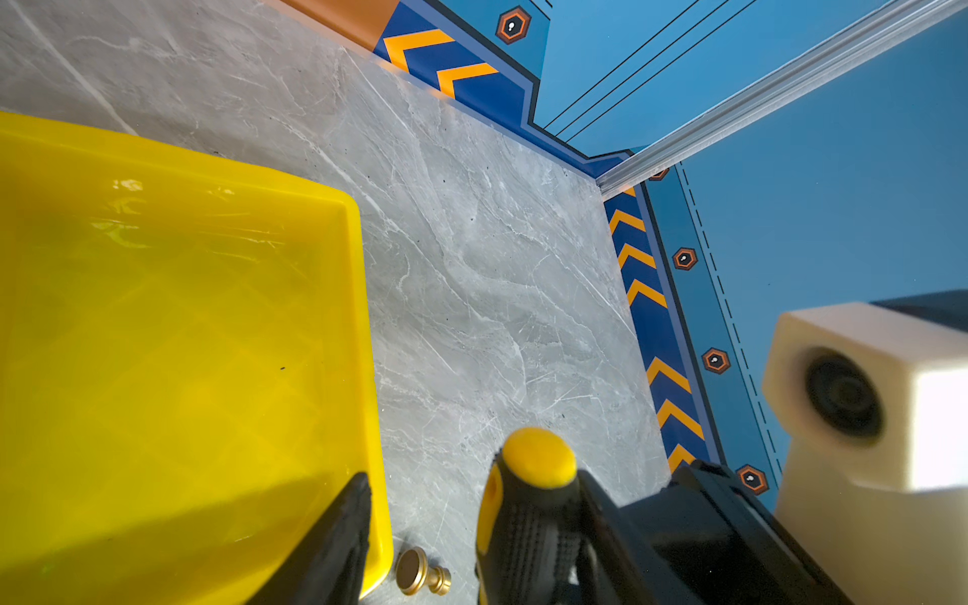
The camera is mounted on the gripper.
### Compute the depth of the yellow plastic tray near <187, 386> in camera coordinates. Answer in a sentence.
The camera's distance to the yellow plastic tray near <187, 386> comes out to 219 mm.

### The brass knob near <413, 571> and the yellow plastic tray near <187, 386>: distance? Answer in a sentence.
Measured point to point, the brass knob near <413, 571> and the yellow plastic tray near <187, 386> are 206 mm apart.

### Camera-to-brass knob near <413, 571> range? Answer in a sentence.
The range from the camera to the brass knob near <413, 571> is 263 mm.

